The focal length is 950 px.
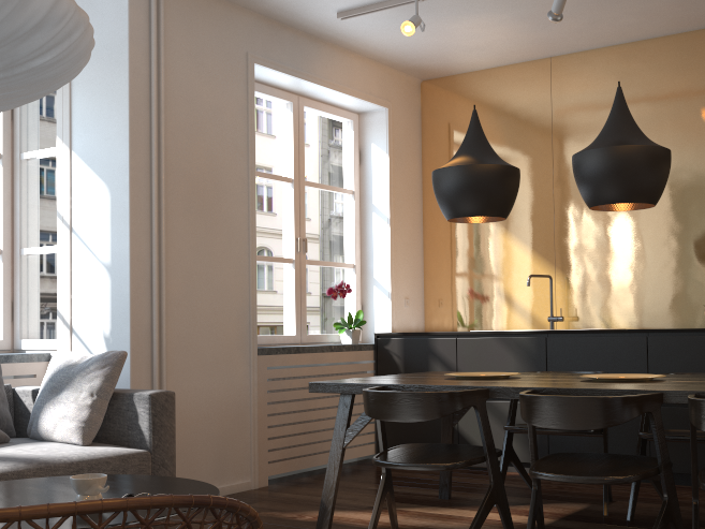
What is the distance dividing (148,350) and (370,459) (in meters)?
2.28

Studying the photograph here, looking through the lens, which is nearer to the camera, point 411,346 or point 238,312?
point 238,312

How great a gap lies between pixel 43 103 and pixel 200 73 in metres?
48.5

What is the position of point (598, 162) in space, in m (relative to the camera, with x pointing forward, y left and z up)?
(3.87, -1.01, 0.42)

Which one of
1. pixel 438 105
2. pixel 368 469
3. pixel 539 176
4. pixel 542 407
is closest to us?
pixel 542 407

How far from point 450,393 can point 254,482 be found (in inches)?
88.6

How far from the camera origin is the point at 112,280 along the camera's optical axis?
4887mm

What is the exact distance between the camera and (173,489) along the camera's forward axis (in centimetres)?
261

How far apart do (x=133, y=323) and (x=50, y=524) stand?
2684mm

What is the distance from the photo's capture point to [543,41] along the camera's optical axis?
20.5ft

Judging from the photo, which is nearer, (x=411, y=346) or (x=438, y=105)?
(x=411, y=346)

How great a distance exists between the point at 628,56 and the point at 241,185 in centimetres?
274

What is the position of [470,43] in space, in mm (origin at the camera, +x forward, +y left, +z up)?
(6294, -780, 1458)

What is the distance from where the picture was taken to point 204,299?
5227 millimetres

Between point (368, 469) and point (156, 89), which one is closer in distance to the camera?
point (156, 89)

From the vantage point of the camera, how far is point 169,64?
5.11 m

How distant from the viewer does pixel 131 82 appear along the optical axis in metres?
4.89

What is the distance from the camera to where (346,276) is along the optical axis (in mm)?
28685

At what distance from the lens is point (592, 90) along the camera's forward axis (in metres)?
6.42

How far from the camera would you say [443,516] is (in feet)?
14.9

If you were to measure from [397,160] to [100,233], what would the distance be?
8.57 feet

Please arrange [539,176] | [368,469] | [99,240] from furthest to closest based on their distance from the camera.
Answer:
[539,176] > [368,469] > [99,240]

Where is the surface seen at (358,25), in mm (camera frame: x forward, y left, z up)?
(5913, -41, 1475)
